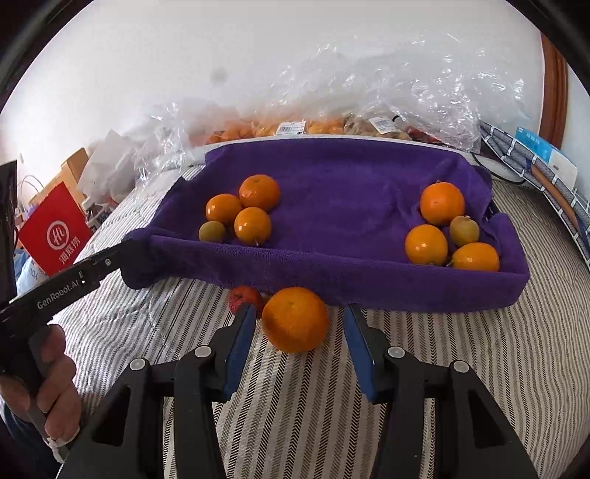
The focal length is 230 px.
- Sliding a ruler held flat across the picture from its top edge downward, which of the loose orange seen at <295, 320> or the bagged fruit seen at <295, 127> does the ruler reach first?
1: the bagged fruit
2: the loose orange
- 1
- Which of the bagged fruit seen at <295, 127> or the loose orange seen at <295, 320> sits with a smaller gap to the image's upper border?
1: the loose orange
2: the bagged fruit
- 2
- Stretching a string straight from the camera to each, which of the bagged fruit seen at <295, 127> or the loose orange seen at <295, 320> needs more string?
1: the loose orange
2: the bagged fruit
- 2
